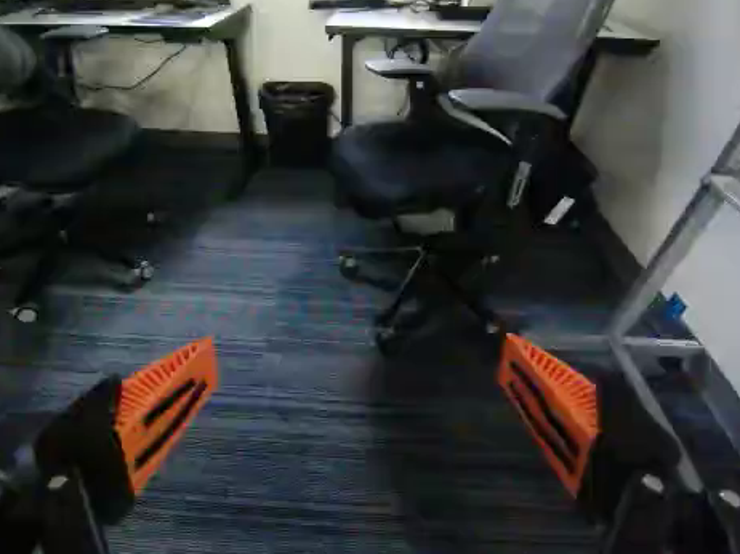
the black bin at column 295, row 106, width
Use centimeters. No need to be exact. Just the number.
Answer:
32
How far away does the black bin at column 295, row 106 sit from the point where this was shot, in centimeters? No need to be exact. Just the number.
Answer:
194
